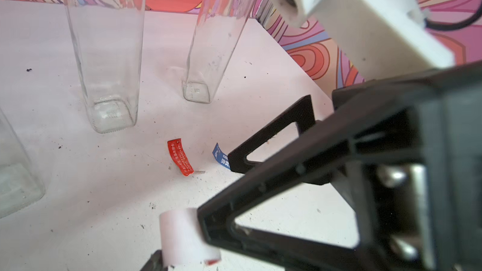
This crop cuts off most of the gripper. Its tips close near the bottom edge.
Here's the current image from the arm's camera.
Looking through the camera, the label curl is about 3.5 inches away.
Judging by the wrist camera, the tool tip reaches alignment with the label curl by moving up.
To line up with the label curl, the gripper must shift left.
